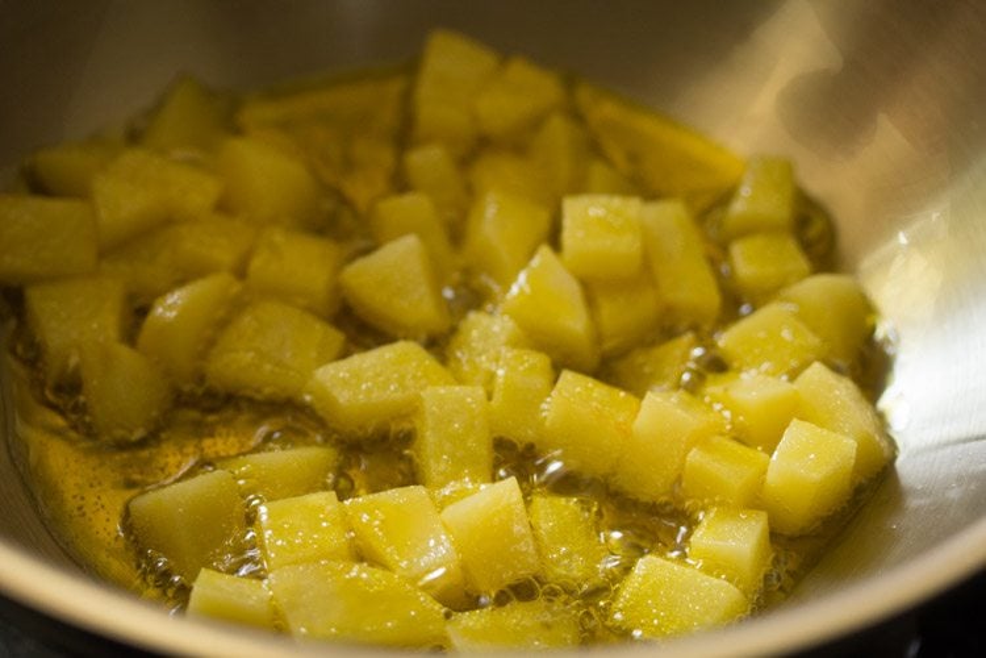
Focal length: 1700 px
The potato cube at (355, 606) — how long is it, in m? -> 0.028
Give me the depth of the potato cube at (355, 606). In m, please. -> 0.262
